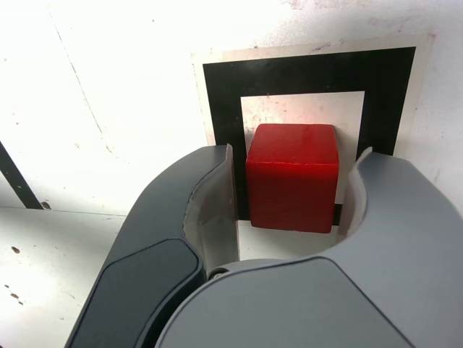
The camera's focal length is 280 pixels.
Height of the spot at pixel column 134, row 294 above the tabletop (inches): 4.5
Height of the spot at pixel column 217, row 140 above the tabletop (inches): 0.0
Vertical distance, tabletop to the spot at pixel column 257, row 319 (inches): 4.6
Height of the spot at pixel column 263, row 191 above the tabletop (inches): 1.7
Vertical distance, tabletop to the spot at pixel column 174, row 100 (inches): 0.0
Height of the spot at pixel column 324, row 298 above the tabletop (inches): 4.4
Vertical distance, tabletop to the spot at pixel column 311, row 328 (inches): 4.6
